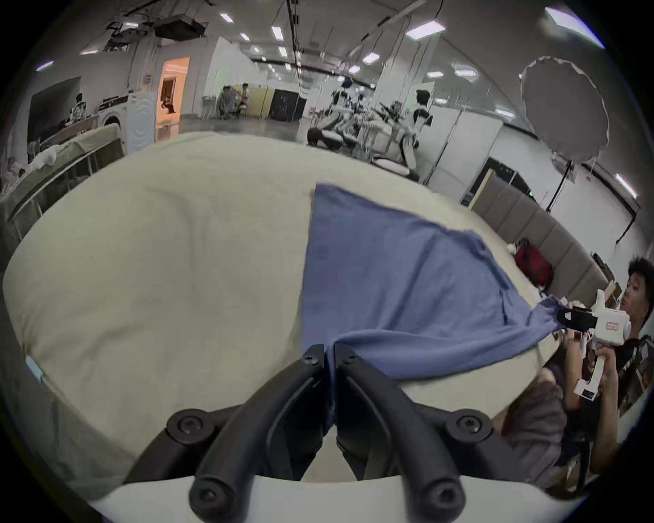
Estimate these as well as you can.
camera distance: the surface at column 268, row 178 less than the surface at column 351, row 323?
No.

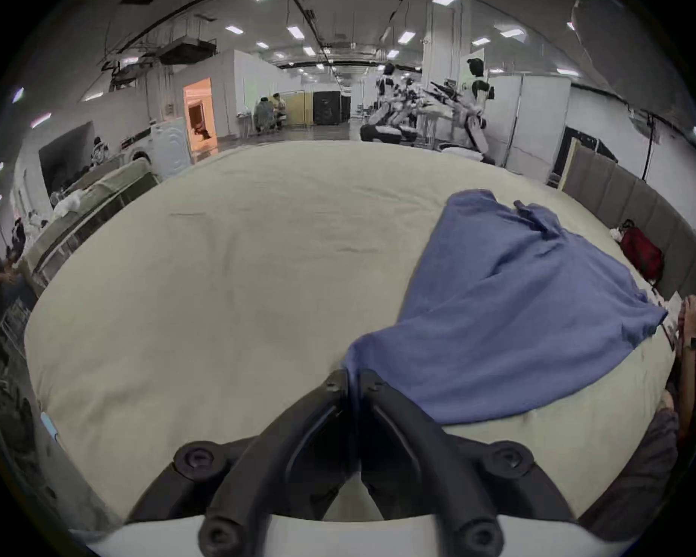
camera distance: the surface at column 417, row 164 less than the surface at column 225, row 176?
No.

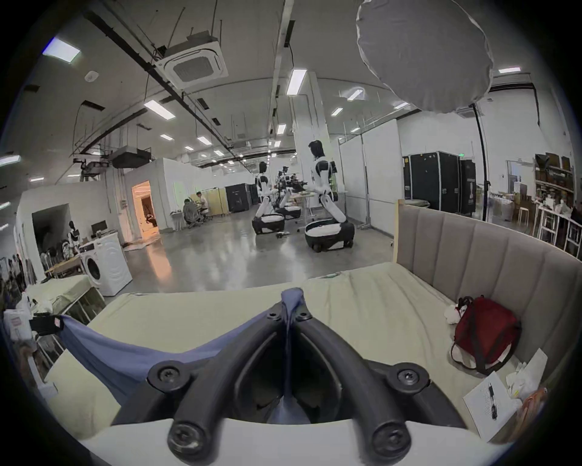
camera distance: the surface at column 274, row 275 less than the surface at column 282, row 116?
Yes.

